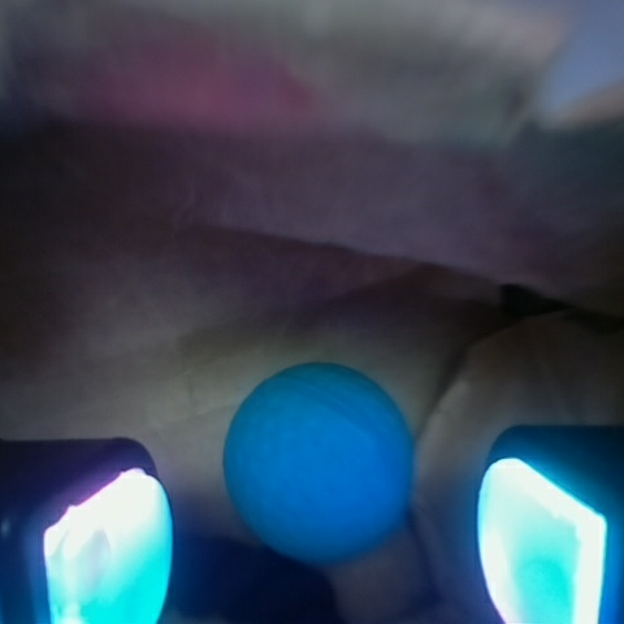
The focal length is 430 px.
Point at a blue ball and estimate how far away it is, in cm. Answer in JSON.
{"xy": [319, 445], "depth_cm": 8.4}
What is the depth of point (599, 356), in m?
0.111
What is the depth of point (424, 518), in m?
0.108
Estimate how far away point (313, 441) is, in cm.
8.5
